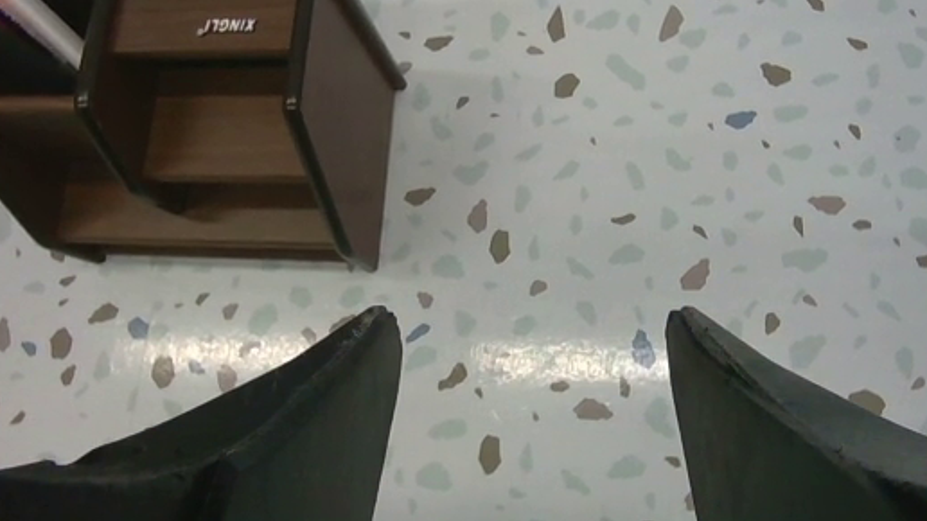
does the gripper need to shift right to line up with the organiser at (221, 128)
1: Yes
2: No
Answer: 2
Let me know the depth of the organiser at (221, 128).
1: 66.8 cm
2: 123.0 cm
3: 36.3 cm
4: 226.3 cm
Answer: 3
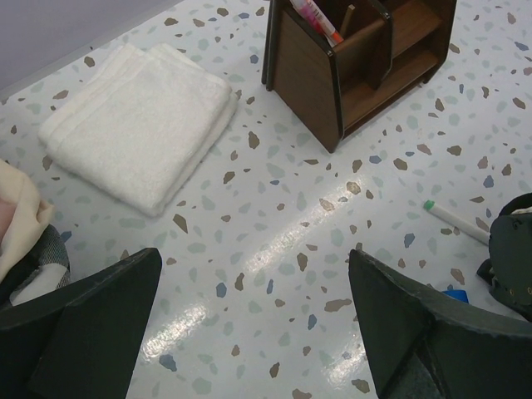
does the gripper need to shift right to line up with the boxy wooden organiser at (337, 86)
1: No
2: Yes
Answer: 2
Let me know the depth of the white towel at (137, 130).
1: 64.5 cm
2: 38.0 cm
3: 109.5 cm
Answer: 2
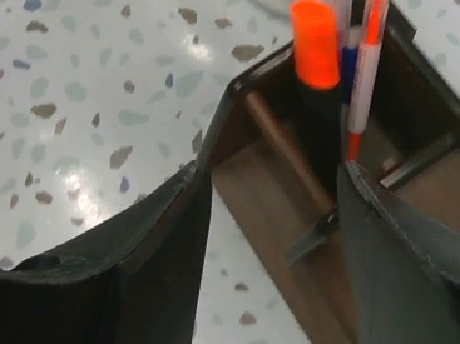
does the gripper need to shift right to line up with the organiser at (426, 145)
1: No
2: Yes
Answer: 2
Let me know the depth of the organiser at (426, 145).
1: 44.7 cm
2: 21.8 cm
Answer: 2
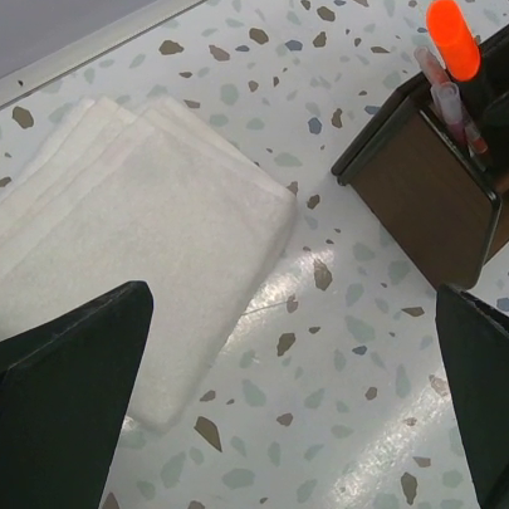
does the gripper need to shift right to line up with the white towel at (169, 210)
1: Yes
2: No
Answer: 2
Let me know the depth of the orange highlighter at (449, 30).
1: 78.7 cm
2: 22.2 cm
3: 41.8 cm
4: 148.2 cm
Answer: 2
